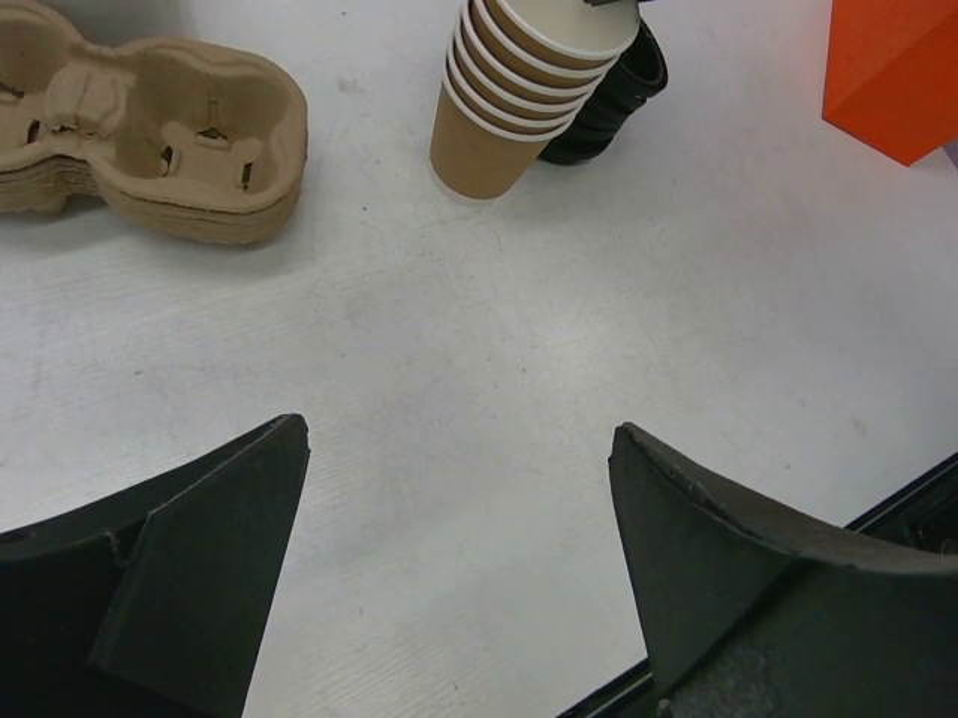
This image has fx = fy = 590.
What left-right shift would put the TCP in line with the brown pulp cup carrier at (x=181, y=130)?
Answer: 17.2 cm to the left
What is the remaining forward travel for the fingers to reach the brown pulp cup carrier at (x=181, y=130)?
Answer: around 24.1 cm
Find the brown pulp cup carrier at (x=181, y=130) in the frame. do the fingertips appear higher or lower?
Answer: lower
